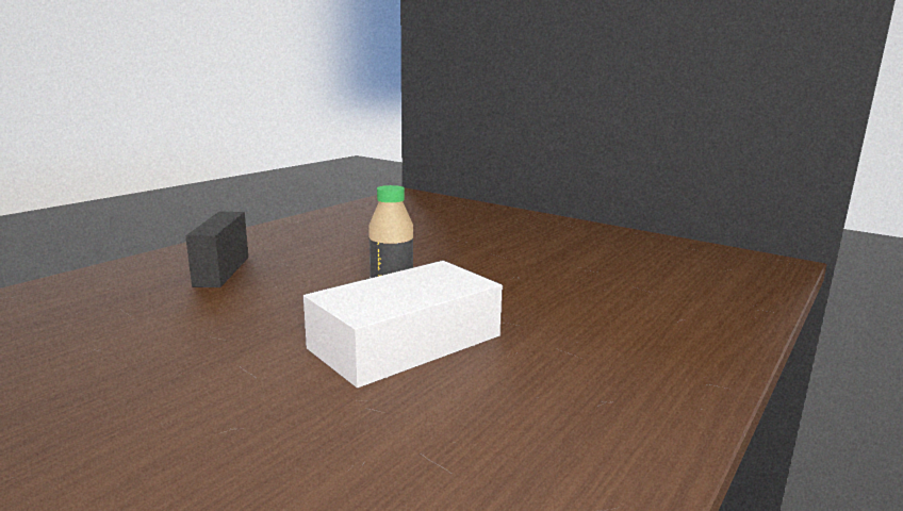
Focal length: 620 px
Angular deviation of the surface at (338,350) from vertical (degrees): 0
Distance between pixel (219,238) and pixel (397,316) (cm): 32.5
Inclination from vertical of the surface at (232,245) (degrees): 0
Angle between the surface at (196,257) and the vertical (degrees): 0
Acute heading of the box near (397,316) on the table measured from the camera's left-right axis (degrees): 39
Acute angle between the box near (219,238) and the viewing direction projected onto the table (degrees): 1
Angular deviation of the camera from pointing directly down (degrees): 72
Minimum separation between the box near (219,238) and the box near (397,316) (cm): 21.5
